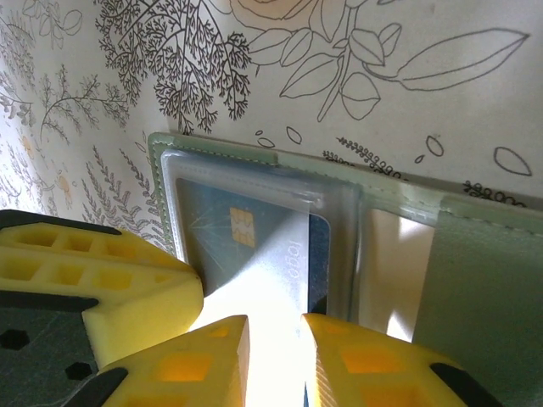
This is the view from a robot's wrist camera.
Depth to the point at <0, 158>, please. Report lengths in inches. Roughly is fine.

Approximately 12 in.

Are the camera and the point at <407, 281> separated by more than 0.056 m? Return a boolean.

True

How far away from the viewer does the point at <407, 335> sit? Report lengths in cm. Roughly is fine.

The point at <407, 335> sits about 8 cm away.

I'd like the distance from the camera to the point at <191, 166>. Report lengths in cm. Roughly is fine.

Maybe 10 cm.

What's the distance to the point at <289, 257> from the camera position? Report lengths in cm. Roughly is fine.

Estimated at 9 cm.

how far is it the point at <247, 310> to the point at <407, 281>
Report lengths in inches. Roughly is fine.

Looks like 2 in.

